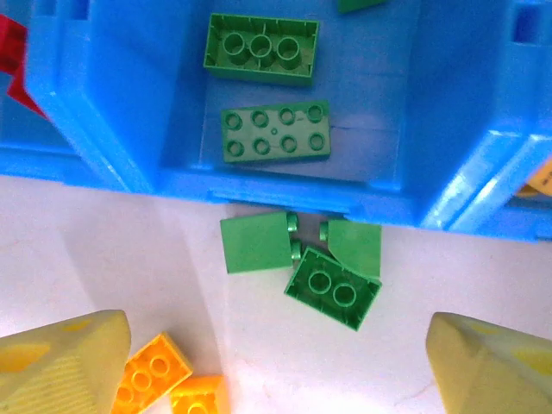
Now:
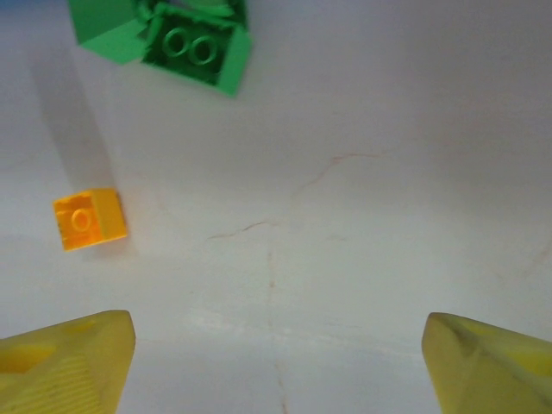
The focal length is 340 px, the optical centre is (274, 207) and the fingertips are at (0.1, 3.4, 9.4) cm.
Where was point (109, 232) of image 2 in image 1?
out of view
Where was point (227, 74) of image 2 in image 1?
[363, 318]
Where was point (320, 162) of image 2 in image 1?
[422, 380]
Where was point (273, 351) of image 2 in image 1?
out of view
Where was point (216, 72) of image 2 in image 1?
[356, 317]
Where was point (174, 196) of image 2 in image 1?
[282, 387]
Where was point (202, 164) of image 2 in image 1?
[313, 366]
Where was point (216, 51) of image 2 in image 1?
[356, 298]
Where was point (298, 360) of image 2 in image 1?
out of view
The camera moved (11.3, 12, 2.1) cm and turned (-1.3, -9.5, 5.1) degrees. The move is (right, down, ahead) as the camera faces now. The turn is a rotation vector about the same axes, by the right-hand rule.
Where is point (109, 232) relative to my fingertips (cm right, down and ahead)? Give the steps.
Same point in image 1: out of view, so can't triangulate
Depth by eye: about 19.7 cm
Right of the camera = (x - centre x) * depth / focal length = (109 - 274) * 19.7 / 340 = -9.6 cm
Down from the camera = (y - centre y) * depth / focal length = (232 - 207) * 19.7 / 340 = 1.4 cm
From the fingertips = (right, down, depth) - fingertips = (-9.6, 1.4, 19.7) - (0.1, 3.4, 9.4) = (-9.7, -2.0, 10.3) cm
Would the fingertips close on that exact spot? no
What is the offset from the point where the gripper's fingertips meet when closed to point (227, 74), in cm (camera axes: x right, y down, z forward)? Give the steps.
Same point in image 1: (363, 318)
Lens distortion: small
Without the rotation = (363, 318) rotated by (1.3, 9.5, -5.1) degrees = (436, 305)
Disparity in y = 305 - 74 = 231 px
Pixels from centre = 305 - 207 = 98 px
Depth = (focal length * move down - pixels from centre * move ahead) / disparity = (340 * 12 - 98 * 2.1) / 231 = (4080 - 205.8) / 231 = 3874.2 / 231 = 16.8 cm
Right of the camera = (x - centre x) * depth / focal length = (227 - 274) * 16.8 / 340 = -2.3 cm
Down from the camera = (y - centre y) * depth / focal length = (74 - 207) * 16.8 / 340 = -6.6 cm
From the fingertips = (right, down, depth) - fingertips = (-2.3, -6.6, 16.8) - (0.1, 3.4, 9.4) = (-2.4, -10.0, 7.4) cm
Would the fingertips close on that exact spot? no
